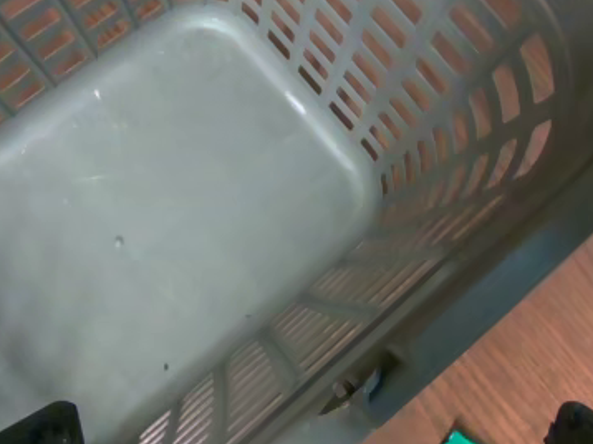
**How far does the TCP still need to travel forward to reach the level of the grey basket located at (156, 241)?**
About 29.4 centimeters, forward only.

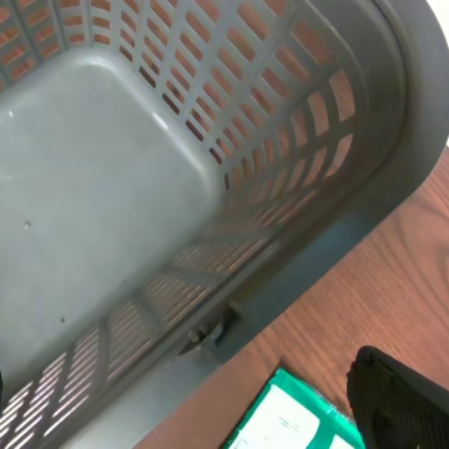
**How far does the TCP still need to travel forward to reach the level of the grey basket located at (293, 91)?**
About 23.5 centimeters, forward only.

